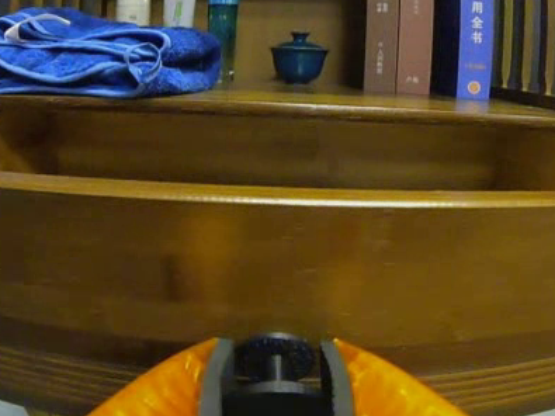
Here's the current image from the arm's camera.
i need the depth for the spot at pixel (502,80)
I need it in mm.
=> About 477 mm
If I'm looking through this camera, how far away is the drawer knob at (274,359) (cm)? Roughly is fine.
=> About 14 cm
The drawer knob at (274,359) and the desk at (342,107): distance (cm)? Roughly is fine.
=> About 22 cm
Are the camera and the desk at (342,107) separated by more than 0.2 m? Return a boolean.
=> True
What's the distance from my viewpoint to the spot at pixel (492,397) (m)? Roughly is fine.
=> About 0.17 m
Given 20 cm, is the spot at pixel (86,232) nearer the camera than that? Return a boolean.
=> True
